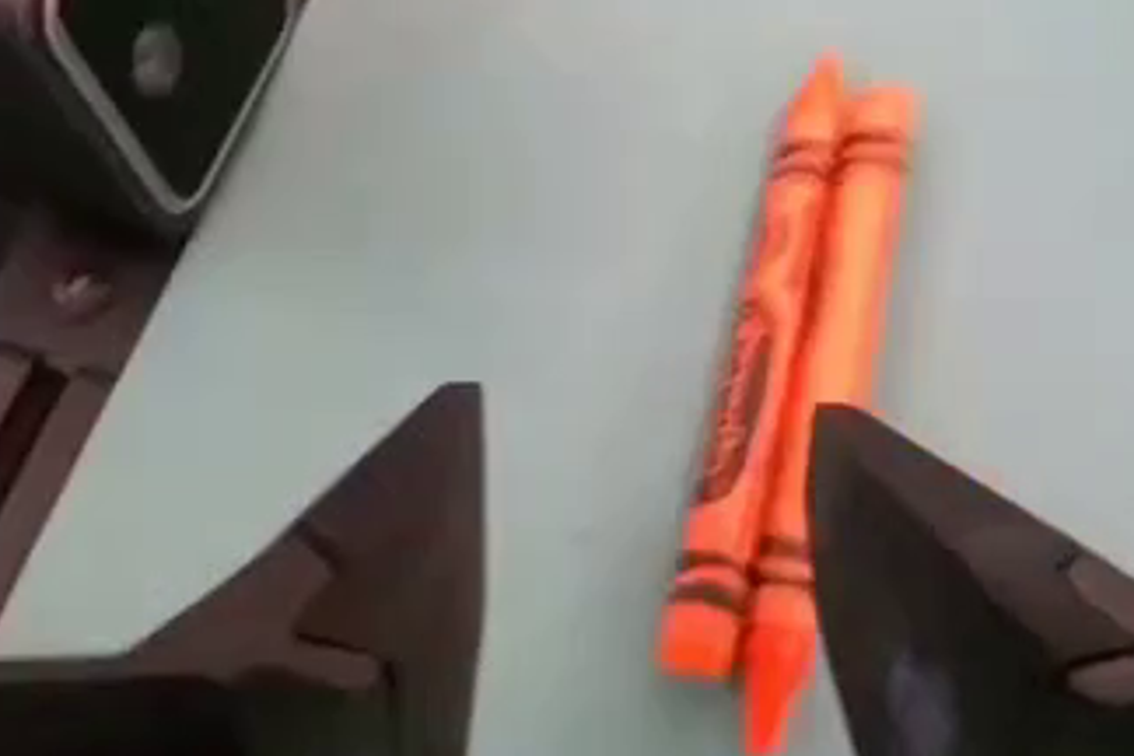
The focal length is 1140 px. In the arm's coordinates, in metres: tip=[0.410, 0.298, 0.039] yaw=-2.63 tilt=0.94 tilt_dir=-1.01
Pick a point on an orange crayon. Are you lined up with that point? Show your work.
Orange crayon: at (701, 617)
Going straight down, the gripper lands at: (659, 552)
Offset right in the picture: about 0.004 m
Offset up in the picture: about -0.011 m
Picture right, in the arm's axes = (cos(yaw), sin(yaw)) = (cos(-2.63), sin(-2.63)) = (-0.872, -0.490)
Picture up, in the arm's axes = (-sin(yaw), cos(yaw)) = (0.490, -0.872)
Move = offset right * picture right + offset up * picture up = 0.004 * (-0.872, -0.490) + (-0.011) * (0.490, -0.872) = (-0.009, 0.008) m
New position = tip + move = (0.410, 0.298) + (-0.009, 0.008) = (0.401, 0.306) m
Distance to move = sqrt((-0.009)^2 + 0.008^2) = 0.012 m
Lined up (within 0.02 m)? 0.012 < 0.02, so yes
